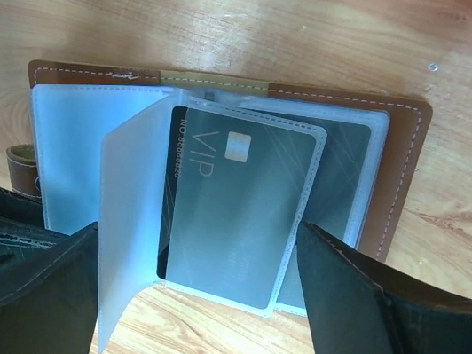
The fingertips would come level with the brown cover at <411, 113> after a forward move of 3 centimeters.
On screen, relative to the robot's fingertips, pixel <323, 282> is lower.
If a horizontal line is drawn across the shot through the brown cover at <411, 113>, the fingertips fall below it.
